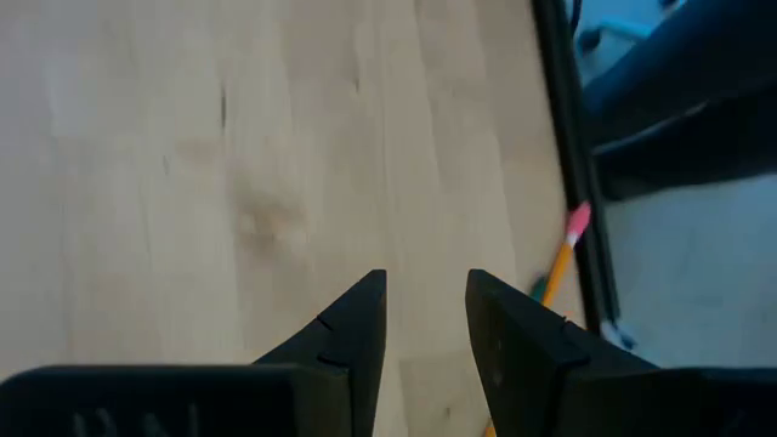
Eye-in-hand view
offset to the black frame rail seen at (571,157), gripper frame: 12.4 cm right, 0.1 cm up, 19.8 cm forward.
